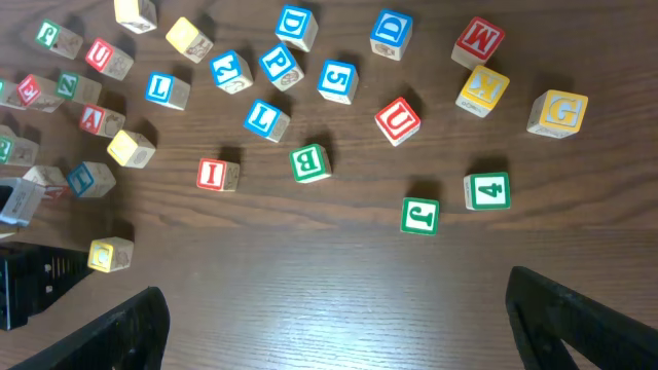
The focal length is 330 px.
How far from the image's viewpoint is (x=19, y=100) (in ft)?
1.39

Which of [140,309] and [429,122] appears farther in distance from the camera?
[429,122]

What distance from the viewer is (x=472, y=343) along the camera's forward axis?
30.1 centimetres

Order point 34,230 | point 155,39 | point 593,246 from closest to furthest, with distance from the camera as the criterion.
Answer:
point 593,246 → point 155,39 → point 34,230

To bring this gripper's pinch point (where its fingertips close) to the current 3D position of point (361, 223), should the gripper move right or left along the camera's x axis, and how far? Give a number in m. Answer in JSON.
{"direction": "right", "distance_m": 0.036}

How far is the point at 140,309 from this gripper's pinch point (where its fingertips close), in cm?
4.8

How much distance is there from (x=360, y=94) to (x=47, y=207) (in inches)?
16.34

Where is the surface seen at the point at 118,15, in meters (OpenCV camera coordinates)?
(-0.231, -0.187, 0.369)

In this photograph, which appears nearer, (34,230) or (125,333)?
(125,333)

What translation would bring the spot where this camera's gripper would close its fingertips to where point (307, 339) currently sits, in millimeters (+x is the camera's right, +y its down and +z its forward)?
(-18, 123, 241)

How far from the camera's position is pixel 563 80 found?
296 mm

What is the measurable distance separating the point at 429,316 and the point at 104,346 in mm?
295

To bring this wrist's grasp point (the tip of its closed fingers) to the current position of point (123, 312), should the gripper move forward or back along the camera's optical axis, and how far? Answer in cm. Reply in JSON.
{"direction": "back", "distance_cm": 1.8}

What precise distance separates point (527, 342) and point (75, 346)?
0.10m

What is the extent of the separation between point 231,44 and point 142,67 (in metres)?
0.12

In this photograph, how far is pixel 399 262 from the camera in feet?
1.05

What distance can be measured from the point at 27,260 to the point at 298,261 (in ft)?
0.79

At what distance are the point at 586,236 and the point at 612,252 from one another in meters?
0.02

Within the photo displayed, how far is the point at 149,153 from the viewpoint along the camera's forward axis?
0.38 metres

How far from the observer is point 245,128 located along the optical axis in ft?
1.19

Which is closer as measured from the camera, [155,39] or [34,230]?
[155,39]

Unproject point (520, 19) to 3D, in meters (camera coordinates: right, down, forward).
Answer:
(0.181, -0.152, 0.306)

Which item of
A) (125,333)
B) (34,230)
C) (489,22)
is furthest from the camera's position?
(34,230)

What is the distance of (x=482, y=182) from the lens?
0.28 meters

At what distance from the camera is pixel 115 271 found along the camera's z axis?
0.39 metres

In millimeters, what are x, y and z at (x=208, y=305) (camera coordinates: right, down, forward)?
(-128, 134, 363)

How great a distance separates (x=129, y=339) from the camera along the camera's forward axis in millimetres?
78
